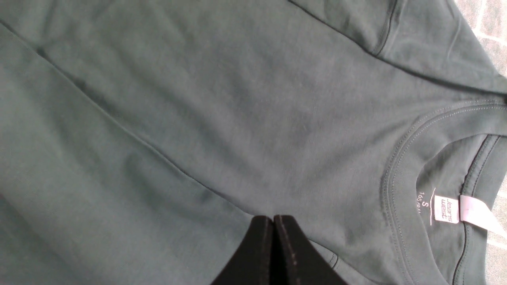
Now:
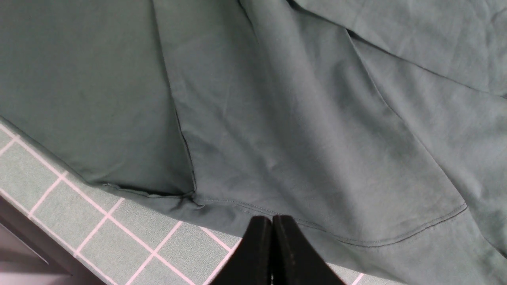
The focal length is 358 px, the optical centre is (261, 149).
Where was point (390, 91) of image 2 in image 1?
[203, 167]
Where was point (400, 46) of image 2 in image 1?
[194, 111]
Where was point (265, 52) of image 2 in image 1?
[19, 189]
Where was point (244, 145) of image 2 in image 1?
out of view
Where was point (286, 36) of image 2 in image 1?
[41, 157]
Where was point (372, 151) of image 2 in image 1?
[210, 243]
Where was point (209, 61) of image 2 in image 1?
out of view
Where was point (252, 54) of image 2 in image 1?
[6, 194]
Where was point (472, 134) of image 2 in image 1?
[313, 175]
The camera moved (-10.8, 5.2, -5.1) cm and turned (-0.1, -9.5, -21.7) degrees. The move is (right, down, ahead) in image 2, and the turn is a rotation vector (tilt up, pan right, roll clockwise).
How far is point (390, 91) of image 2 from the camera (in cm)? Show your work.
Same point in image 1: (203, 167)
Lens distortion: small
With the camera's turn undone = (203, 167) rotated by (0.1, 9.5, 21.7) degrees = (259, 155)
Disparity in x = 259 - 390 = -131 px
Pixels from centre = 259 - 261 = -2 px
Depth = (focal length * move right - pixels from centre * move ahead) / disparity = (358 * (-10.8) - (-2) * (-5.1)) / (-131) = (-3866.4 - 10.2) / (-131) = -3876.6 / (-131) = 29.6 cm
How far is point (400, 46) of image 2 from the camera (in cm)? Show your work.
Same point in image 1: (194, 111)
Lens distortion: small
With the camera's turn undone = (194, 111) rotated by (0.1, 9.5, 21.7) degrees = (271, 100)
Disparity in x = 271 - 400 = -129 px
Pixels from centre = 271 - 261 = 10 px
Depth = (focal length * move right - pixels from centre * move ahead) / disparity = (358 * (-10.8) - 10 * (-5.1)) / (-129) = (-3866.4 - (-51)) / (-129) = -3815.4 / (-129) = 29.6 cm
